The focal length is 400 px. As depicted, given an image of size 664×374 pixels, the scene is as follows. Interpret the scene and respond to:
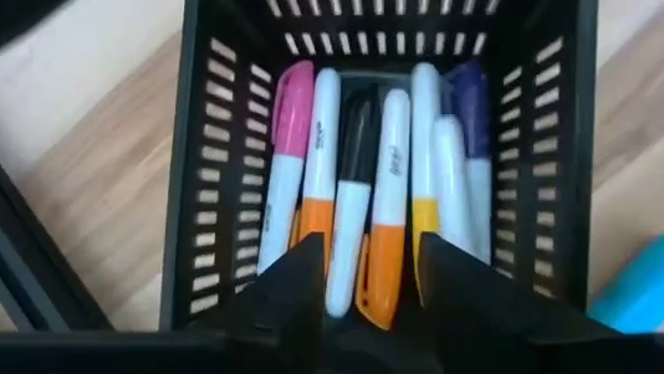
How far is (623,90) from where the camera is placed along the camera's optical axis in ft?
0.488

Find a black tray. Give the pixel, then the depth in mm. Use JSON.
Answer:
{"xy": [565, 179], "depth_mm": 107}

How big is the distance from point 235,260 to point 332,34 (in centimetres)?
9.0

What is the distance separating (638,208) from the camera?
5.79 inches

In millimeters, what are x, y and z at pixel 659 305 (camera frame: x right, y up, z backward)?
(107, -38, -129)

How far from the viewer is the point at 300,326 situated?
7.0 centimetres

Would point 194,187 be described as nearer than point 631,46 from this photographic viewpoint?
Yes

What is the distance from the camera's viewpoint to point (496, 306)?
0.067m

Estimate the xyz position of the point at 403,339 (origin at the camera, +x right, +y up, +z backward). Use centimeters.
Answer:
(2.7, -5.7, -15.0)

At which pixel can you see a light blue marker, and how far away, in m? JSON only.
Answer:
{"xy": [652, 281], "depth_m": 0.131}

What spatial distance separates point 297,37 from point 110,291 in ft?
0.457

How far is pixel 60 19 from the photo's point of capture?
190 mm

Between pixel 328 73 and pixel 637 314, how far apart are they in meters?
0.135

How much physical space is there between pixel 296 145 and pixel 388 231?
48 mm

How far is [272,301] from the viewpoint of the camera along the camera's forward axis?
2.66 inches

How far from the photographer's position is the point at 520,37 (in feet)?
0.418

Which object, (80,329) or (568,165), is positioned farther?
(80,329)

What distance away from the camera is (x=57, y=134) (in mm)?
189

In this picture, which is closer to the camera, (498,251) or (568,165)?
(568,165)
